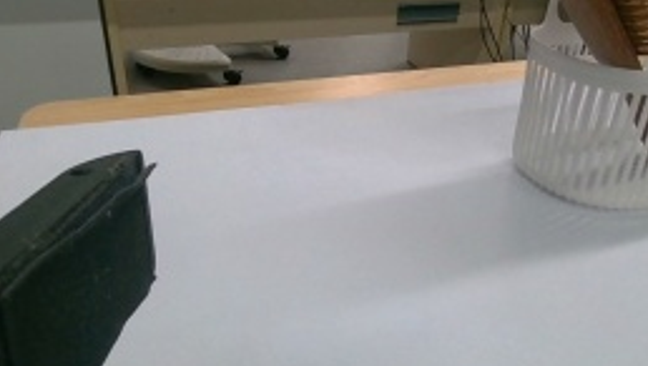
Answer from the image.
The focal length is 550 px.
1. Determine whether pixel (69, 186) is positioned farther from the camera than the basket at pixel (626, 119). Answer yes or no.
No.
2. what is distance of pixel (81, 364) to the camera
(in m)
0.07 meters.
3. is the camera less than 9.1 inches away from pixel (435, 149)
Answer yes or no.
No.
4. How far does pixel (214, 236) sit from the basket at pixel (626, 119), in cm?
24 centimeters.
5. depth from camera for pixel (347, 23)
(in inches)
61 inches.
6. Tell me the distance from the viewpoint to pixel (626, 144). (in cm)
30 centimeters.
